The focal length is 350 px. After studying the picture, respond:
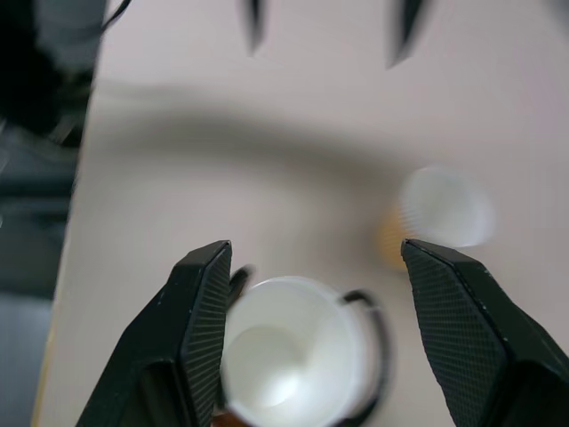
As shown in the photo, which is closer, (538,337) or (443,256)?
(538,337)

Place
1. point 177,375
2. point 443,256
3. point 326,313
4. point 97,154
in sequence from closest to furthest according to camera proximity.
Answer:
point 177,375, point 443,256, point 326,313, point 97,154

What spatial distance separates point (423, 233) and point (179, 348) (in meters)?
0.242

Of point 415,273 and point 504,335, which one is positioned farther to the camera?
point 415,273

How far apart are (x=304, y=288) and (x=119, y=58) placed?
33.1 cm

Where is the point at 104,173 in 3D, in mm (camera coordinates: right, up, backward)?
(-159, 37, -316)

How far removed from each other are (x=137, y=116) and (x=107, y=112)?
28 mm

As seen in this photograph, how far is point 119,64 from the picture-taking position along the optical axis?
0.373 metres

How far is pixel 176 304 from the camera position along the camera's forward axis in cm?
6.8

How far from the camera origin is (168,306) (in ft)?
0.221

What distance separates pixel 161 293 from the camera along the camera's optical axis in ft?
0.232

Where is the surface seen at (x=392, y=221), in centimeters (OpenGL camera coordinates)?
(9.6, -0.6, -29.8)

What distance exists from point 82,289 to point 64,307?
0.055ft

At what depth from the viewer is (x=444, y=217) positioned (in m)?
0.305

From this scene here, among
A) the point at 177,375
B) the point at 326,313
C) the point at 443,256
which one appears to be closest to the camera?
the point at 177,375

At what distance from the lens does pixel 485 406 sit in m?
0.064

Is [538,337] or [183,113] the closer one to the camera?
[538,337]

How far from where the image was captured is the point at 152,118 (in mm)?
353

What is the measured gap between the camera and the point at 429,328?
8.6 cm

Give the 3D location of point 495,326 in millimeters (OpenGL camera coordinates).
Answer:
(39, -20, -62)

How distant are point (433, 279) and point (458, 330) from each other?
15mm

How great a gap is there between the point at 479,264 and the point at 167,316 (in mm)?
67

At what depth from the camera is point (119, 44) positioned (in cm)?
38.4
